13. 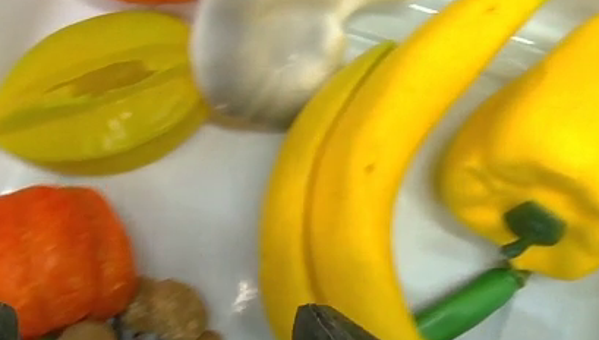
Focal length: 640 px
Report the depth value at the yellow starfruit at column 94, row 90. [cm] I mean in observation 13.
approx. 23.8cm

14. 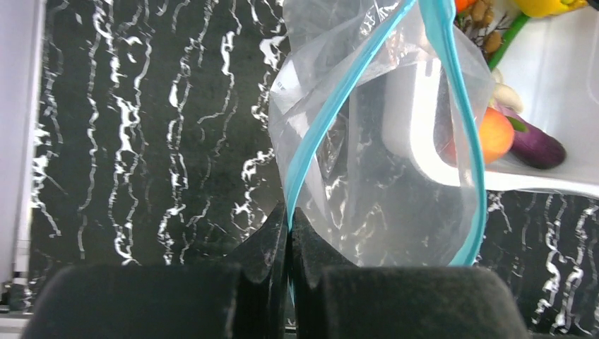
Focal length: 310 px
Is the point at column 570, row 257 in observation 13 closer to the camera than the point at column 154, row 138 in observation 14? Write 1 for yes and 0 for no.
1

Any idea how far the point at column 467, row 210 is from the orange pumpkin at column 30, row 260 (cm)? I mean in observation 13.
approx. 16.1cm

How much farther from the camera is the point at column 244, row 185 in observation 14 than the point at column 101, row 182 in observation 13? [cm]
10.9cm

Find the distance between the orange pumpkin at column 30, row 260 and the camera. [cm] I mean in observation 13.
approx. 19.8cm

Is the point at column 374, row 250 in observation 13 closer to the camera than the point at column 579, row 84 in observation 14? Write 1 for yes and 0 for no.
1

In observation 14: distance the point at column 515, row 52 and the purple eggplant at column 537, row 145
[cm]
approx. 13.5cm

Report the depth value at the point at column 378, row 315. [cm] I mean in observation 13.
approx. 20.6cm

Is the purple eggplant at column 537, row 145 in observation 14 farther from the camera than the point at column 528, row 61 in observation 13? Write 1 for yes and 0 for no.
1

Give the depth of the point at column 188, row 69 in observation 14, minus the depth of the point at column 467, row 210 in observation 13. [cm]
11.3cm

